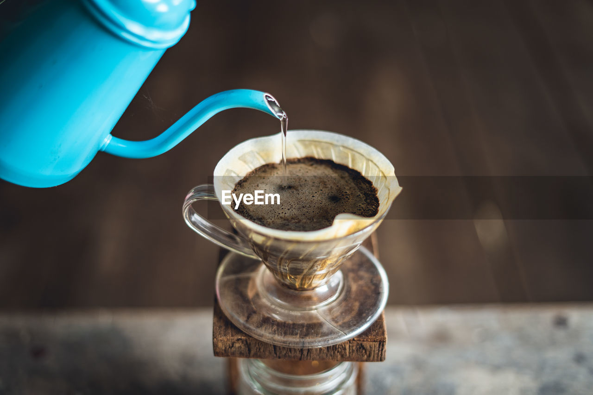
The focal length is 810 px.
Estimate the distance from the camera to the wooden block stand. (in mm) Use a full sentence.
=> The wooden block stand is at a depth of 498 millimeters.
Is it more than 200 millimeters from the camera to the glass dripper base? Yes or no?
=> Yes.
Camera distance of the paper coffee filter in mm? Use a full sentence.
=> Relative to the camera, the paper coffee filter sits at a depth of 527 millimeters.
The surface at column 163, row 14 vs the surface at column 236, row 276: is the first one nearer the camera? Yes or no?
=> Yes.
distance from camera to the gooseneck spout in mm? Use a full sentence.
=> The gooseneck spout has a depth from the camera of 471 millimeters.
